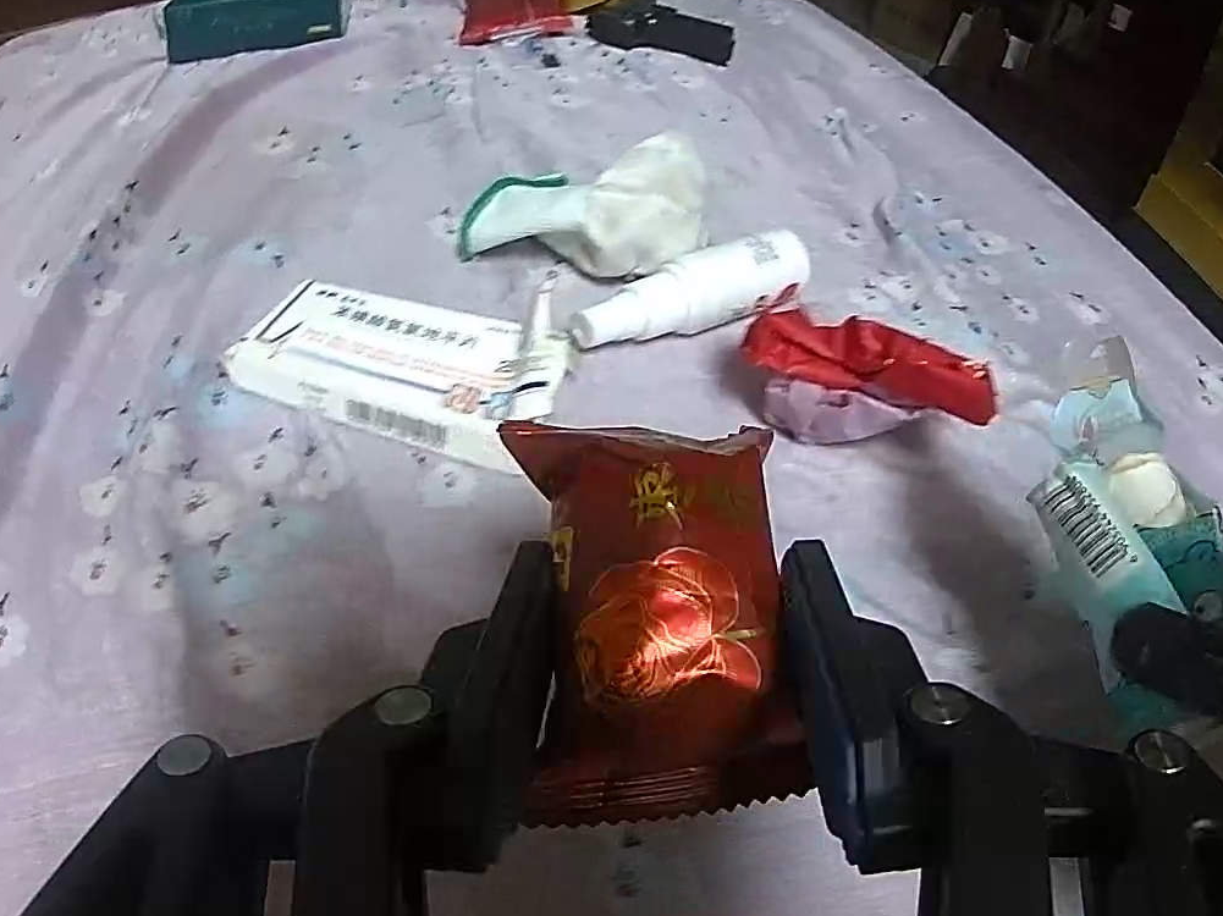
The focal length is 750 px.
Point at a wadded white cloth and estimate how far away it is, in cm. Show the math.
Pixel: (618, 210)
Edge pixels: (462, 258), (704, 190)
Span in pixels = √((704 - 462)² + (258 - 190)²) = 251 px
Physical span ≈ 10.4 cm
Depth = focal length · physical span / span in pixels = 750 · 10.4 / 251 = 31.1 cm
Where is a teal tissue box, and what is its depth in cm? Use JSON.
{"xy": [258, 9], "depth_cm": 44.4}
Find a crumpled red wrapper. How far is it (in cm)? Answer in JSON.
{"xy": [875, 369], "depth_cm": 23.6}
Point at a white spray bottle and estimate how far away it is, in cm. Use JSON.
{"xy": [698, 290], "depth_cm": 27.5}
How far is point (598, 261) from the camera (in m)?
0.292
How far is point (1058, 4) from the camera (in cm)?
260.3
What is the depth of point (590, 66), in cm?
49.3
